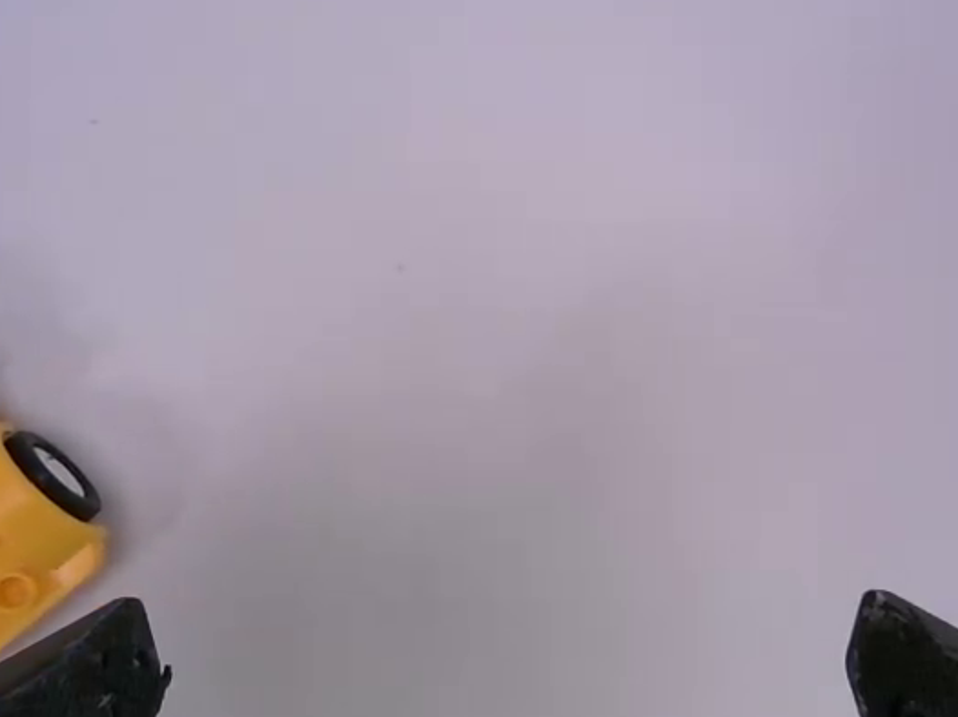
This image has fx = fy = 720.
- What's the fingertip-to-target distance if the target is the yellow car?
(1) 26.3 cm
(2) 12.4 cm
(3) 2.8 cm
(4) 5.9 cm
- 2
